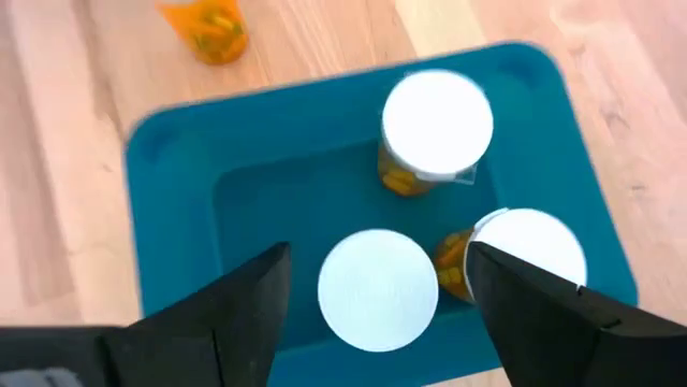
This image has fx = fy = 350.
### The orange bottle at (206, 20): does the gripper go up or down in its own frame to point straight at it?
For pointing at the orange bottle at (206, 20), the required vertical shift in the gripper frame is up.

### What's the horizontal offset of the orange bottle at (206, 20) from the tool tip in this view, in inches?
With respect to the gripper tips, the lateral displacement of the orange bottle at (206, 20) is 3.2in to the left.

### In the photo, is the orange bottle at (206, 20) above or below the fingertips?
The orange bottle at (206, 20) appears above the fingertips in the photo.

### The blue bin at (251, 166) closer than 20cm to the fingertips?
Yes

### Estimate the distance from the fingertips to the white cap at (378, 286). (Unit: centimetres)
The Euclidean distance from the gripper fingertips to the white cap at (378, 286) is 2.4cm.

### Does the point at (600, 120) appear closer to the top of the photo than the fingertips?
Yes.

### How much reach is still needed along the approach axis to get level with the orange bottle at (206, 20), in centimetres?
Projected onto the approach axis, the distance from the fingertips to the orange bottle at (206, 20) comes to 10.3cm.

